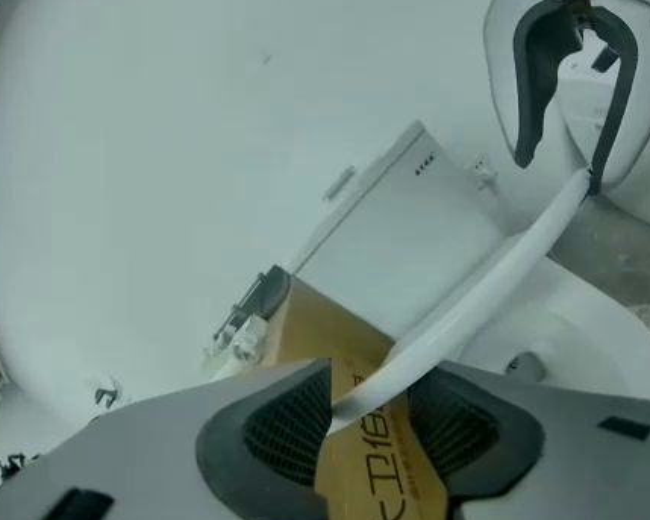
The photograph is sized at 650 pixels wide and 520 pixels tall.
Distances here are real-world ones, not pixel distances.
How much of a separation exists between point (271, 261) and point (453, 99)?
66.6cm

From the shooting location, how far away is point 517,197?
541 mm

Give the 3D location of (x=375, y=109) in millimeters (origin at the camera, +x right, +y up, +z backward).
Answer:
(109, 362, -477)

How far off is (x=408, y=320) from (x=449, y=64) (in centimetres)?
65.9

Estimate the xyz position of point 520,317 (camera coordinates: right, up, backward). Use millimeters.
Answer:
(335, -107, -305)

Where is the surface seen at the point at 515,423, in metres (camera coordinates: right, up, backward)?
(0.044, -0.041, -0.037)

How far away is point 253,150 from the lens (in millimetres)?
526

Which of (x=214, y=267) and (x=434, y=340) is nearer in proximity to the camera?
(x=434, y=340)

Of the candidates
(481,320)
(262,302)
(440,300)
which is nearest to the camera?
(481,320)

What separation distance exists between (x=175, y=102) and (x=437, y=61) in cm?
66.2

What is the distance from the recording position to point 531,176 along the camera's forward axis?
506mm

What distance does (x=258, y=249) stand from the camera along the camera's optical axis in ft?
2.093

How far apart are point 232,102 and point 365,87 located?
319 millimetres

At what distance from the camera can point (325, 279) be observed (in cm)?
46.0

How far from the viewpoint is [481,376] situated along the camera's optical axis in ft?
0.200

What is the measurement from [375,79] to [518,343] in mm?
642

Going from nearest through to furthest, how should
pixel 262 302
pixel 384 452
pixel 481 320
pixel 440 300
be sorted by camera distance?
pixel 481 320
pixel 384 452
pixel 440 300
pixel 262 302

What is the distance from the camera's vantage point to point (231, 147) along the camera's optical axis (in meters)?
0.522

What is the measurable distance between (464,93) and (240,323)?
890 mm

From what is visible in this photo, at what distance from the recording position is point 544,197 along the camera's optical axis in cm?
52.4

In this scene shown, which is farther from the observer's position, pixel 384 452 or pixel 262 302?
pixel 262 302

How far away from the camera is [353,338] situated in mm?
606
